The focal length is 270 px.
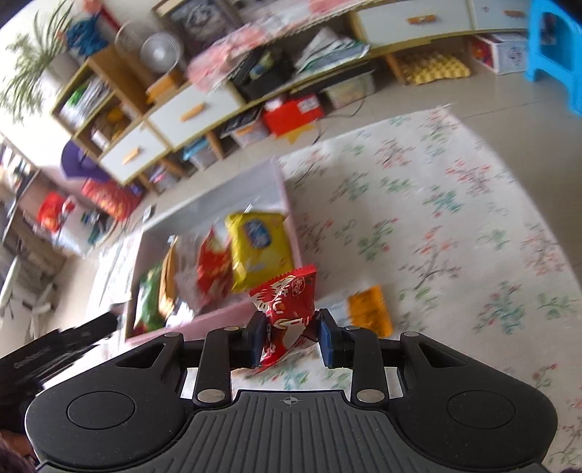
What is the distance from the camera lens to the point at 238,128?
97.6 cm

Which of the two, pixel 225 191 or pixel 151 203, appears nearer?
pixel 225 191

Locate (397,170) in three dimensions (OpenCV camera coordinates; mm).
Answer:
(121, -93, 287)

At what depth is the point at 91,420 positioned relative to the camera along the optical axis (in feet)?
0.129

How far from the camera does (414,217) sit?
0.818ft

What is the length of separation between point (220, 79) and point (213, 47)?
158 mm

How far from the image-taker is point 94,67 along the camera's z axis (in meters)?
0.643

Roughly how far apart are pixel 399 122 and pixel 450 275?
237 millimetres

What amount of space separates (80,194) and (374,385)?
1.922m

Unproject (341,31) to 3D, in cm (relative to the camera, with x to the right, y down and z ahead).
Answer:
(18.9, -84.4, 77.8)

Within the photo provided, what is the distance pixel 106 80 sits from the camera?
702 mm

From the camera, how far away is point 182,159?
1.162 metres

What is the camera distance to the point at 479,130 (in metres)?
0.619

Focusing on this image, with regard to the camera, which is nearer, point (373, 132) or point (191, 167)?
point (373, 132)

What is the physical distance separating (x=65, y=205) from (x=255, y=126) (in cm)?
130.8

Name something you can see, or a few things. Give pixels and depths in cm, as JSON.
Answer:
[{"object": "orange packet", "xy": [370, 309], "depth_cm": 21.6}, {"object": "cloth", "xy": [437, 218], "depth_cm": 23.6}, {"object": "box", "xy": [287, 203], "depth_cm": 27.5}]

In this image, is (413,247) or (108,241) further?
(108,241)

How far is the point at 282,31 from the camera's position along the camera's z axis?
677 mm
